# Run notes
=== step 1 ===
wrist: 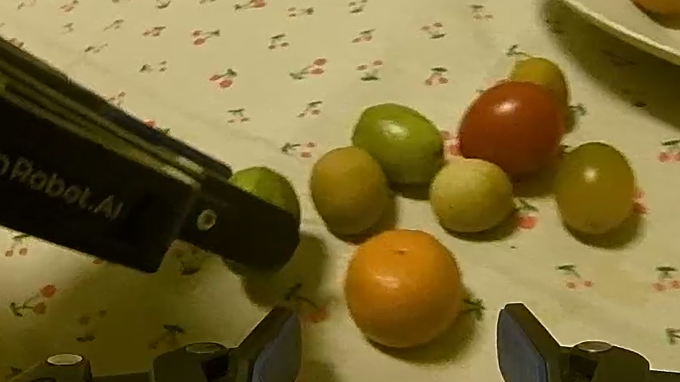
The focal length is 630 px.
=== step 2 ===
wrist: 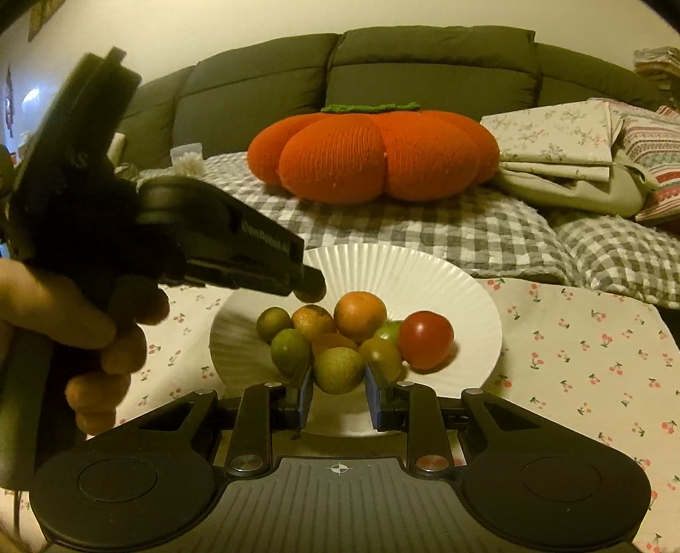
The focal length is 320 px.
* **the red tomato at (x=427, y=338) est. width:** 3.7 centimeters.
